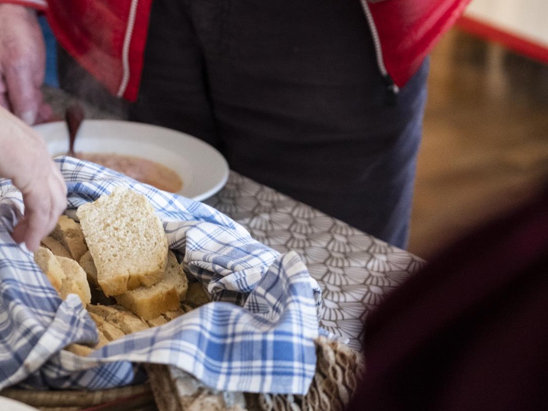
- the slice of white bread located at column 124, row 240/the metal spoon closer to camera: the slice of white bread
- more distant of the blue and white checkered cloth / the white ceramic plate located at column 149, row 146: the white ceramic plate
- 3D distance between the white ceramic plate located at column 149, row 146 and the metal spoon located at column 74, row 124: 0.1 m
- pixel column 519, row 219 observed depth: 0.8 m
- farther target (pixel column 389, row 36, pixel column 158, row 290): pixel column 389, row 36
- pixel column 322, row 75 distance from viewpoint: 1.7 m
- d(pixel column 389, row 36, the slice of white bread located at column 124, row 240): 0.6 m
